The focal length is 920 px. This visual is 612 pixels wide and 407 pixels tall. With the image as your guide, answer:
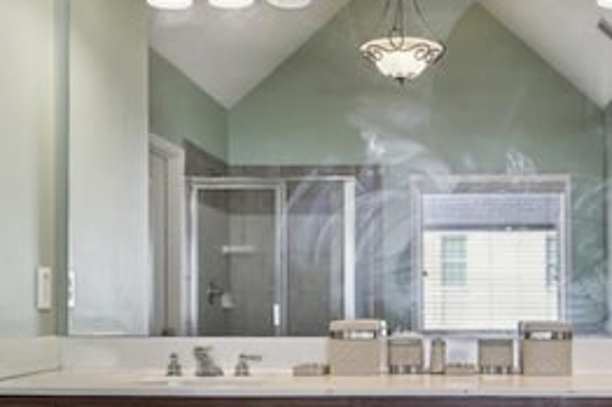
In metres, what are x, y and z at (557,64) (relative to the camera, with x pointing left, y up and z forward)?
(-0.72, 0.40, 2.63)

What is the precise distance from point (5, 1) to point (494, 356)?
158cm

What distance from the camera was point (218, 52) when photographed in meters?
2.79

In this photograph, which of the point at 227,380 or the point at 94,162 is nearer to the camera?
the point at 227,380

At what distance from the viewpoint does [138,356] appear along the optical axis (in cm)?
273

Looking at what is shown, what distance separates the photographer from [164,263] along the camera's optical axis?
2.76 meters

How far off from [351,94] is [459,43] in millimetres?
345

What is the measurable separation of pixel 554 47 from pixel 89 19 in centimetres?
135

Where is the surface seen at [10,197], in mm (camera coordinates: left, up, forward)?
(758, 7, 2570)

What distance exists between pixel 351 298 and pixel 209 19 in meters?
0.90

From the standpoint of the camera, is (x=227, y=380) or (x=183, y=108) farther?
(x=183, y=108)

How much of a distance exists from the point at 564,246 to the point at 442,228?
1.17ft

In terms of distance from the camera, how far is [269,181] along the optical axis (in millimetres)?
2721

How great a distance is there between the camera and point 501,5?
105 inches

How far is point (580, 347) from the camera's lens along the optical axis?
99.6 inches

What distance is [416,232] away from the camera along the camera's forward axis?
2.66 m

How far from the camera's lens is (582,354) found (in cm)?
253

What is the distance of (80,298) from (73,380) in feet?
1.40

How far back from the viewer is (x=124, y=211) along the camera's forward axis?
2.80 metres

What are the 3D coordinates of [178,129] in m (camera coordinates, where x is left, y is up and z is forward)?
(0.36, 0.21, 2.79)
